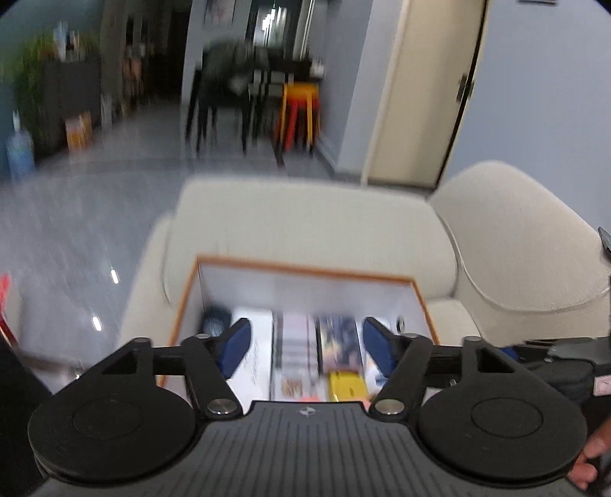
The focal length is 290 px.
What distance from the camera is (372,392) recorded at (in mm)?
353

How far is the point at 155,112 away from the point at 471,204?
404.8 centimetres

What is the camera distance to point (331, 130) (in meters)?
2.043

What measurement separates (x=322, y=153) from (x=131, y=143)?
1766 mm

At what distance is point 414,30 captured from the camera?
1.343 m

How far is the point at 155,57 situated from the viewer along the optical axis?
330.9cm

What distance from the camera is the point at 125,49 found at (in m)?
2.851

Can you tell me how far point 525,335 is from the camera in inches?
14.24

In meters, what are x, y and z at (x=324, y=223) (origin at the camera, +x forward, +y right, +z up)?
(0.531, 0.035, 0.059)

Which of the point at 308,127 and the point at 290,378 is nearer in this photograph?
the point at 290,378

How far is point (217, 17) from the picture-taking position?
2949 millimetres

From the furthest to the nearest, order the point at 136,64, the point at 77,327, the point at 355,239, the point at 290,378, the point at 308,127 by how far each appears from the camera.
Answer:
the point at 136,64, the point at 308,127, the point at 77,327, the point at 355,239, the point at 290,378

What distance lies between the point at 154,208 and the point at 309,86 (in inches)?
61.35

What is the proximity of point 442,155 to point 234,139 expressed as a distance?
1840 millimetres

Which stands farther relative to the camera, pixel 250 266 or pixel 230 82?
pixel 230 82

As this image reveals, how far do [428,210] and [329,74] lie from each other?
6.305 feet

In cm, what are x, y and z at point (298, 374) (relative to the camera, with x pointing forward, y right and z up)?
(33.0, -0.9, -14.7)

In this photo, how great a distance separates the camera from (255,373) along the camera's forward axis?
1.076ft

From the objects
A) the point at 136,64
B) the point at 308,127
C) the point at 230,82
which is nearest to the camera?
the point at 230,82

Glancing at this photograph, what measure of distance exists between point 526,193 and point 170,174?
6.216 ft

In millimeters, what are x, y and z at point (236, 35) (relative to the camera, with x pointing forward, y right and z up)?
(3219, -1024, 3232)

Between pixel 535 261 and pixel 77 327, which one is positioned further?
pixel 77 327

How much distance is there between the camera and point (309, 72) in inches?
87.43
